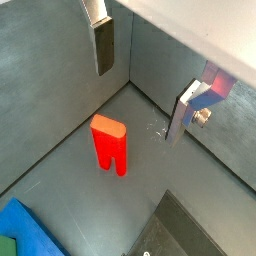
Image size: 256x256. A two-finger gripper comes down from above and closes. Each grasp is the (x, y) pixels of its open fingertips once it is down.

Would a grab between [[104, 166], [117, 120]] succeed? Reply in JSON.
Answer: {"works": true}

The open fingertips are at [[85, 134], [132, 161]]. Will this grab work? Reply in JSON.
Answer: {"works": true}

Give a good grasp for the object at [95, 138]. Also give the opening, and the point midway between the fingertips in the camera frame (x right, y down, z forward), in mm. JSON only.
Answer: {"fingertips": [[93, 164], [123, 120]], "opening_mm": 76, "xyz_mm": [-25, 14, 250]}

